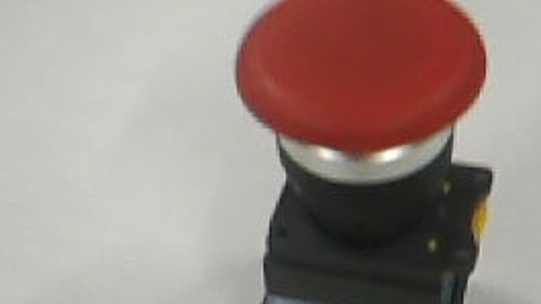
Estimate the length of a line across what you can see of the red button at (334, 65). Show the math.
Physical size ≈ 3.2 cm
Endpoints: (237, 65), (484, 65)
Size in the image = 484 − 237 = 247 px
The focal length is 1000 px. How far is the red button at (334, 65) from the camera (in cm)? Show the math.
Depth = focal length × physical size ÷ size in the image = 1000 × 3.2 ÷ 247 = 13.0 cm
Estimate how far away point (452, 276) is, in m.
0.151
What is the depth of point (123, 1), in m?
0.279
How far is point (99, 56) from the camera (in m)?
0.261
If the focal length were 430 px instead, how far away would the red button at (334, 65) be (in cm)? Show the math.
Depth = focal length × physical size ÷ size in the image = 430 × 3.2 ÷ 247 = 5.6 cm
